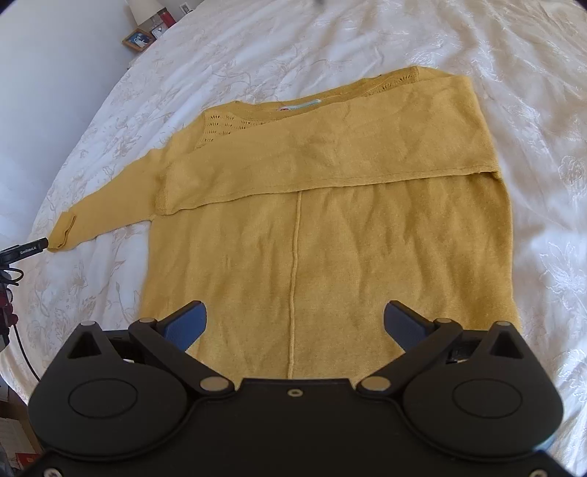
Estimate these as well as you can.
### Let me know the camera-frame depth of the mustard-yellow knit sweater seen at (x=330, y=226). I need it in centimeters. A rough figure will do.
24 centimetres

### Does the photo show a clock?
No

